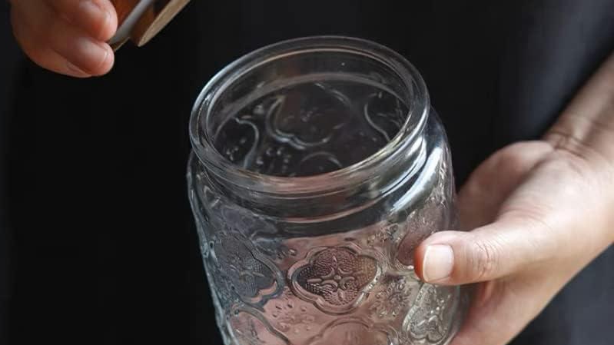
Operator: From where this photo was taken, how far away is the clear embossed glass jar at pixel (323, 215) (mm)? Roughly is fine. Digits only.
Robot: 702
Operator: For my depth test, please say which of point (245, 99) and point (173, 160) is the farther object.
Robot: point (173, 160)
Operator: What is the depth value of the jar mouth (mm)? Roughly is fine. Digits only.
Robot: 761
